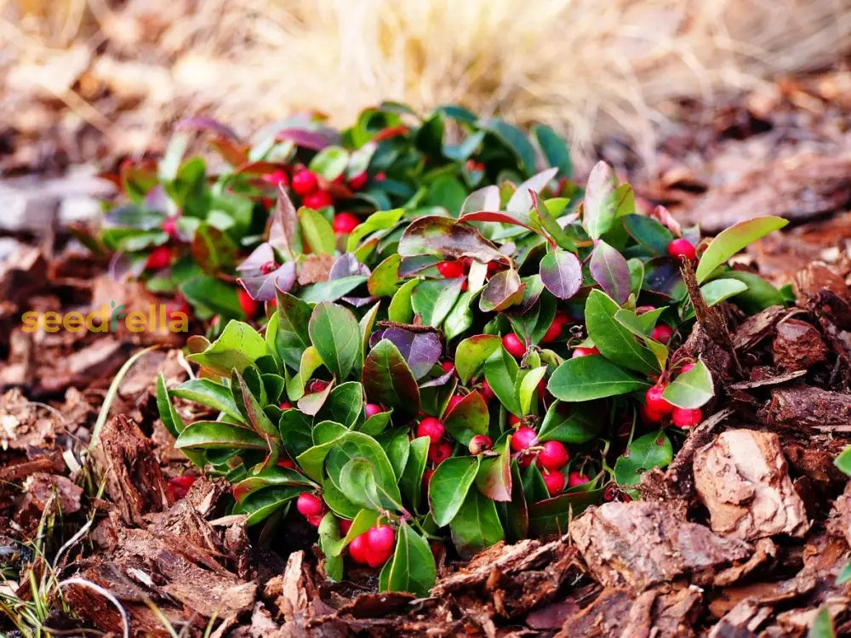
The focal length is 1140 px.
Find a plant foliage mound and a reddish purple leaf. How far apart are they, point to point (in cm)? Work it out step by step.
Plant foliage mound: pixel (449, 356), depth ~ 43.6 cm
Reddish purple leaf: pixel (610, 271), depth ~ 42.1 cm
Offset across the image ~ 6.7 cm
Depth offset = 43.6 - 42.1 = 1.5 cm
Distance = sqrt(offset across the image**2 + depth offset**2) = sqrt(6.7**2 + 1.5**2) = 6.9 cm
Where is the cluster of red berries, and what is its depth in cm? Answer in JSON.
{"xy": [666, 408], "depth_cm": 40.4}
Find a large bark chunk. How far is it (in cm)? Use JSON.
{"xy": [649, 546], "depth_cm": 38.0}
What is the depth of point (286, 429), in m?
0.416
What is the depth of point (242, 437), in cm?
41.9
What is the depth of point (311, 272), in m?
0.461
